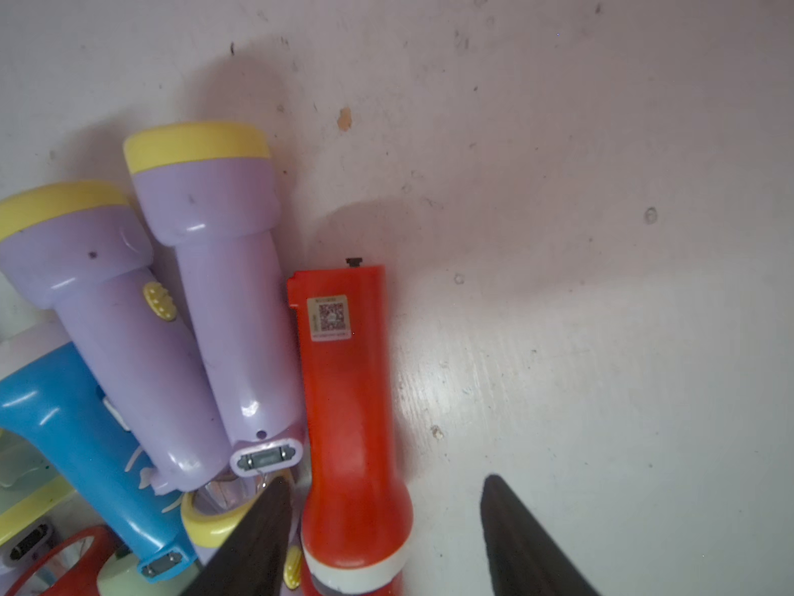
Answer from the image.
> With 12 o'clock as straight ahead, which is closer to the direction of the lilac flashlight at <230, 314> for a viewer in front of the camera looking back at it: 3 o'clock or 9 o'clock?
3 o'clock
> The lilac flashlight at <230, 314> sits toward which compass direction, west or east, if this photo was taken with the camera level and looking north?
west
